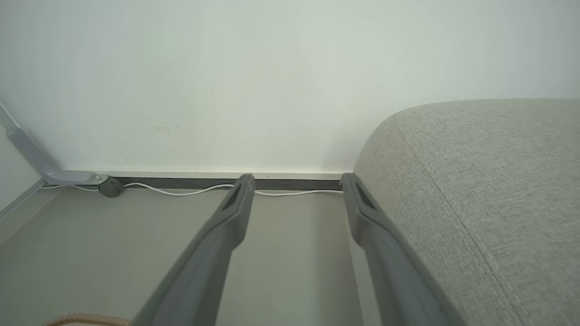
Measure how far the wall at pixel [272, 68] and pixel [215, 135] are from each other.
21 centimeters.
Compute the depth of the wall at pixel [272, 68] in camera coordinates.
42 centimeters.
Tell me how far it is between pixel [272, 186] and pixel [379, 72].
36 centimeters.
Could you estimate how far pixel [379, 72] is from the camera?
41 centimeters.
